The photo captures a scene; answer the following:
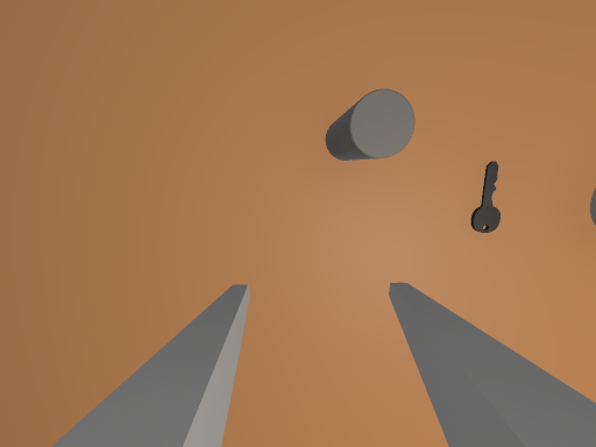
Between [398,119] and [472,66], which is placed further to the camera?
[472,66]

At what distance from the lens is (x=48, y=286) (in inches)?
7.34

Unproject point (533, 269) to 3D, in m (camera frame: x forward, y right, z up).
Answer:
(0.200, 0.170, -0.033)

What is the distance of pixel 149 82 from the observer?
0.535 ft

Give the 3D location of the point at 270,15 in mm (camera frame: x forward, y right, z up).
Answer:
(159, -16, 119)

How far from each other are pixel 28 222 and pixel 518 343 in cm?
35.6

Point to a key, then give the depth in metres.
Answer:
(487,206), 0.185 metres

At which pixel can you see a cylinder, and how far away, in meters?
(373, 127), 0.109 meters

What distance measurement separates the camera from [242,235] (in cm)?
18.5

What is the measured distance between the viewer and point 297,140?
0.17 m

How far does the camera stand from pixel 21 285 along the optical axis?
18.6 centimetres

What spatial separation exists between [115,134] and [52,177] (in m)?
0.05

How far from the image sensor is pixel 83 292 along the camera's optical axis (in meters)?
0.19

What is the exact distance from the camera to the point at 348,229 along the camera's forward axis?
0.615 feet

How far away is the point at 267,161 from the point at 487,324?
20.1 cm

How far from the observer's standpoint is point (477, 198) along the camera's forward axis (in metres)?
0.19

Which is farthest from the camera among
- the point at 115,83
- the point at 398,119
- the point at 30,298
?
the point at 30,298

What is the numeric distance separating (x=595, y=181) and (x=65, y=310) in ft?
1.22

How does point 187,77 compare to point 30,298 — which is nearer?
point 187,77
